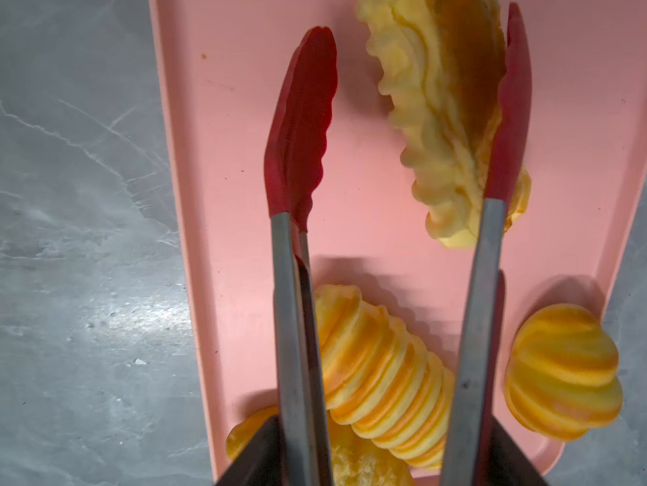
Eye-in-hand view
Find the difference in distance from the camera, pixel (45,167) versus pixel (266,1). A rough figure will do. Tell me briefly. -> I'd say 3 centimetres.
Given pixel (110,119) and pixel (477,445), return the one farther from the camera. Tell me briefly. -> Pixel (110,119), it's more distant.
What's the depth to pixel (399,362)? A rough figure will do. Tell me briefly. -> Estimated at 18 centimetres.
Tell me the distance from the camera to pixel (119,273). A rough figure will do. Tell me briefly. -> Depth: 20 centimetres.
How far into the scene is pixel (471,466), counting from the camera? A rough figure will do. Tell me briefly. -> Roughly 7 centimetres from the viewpoint.
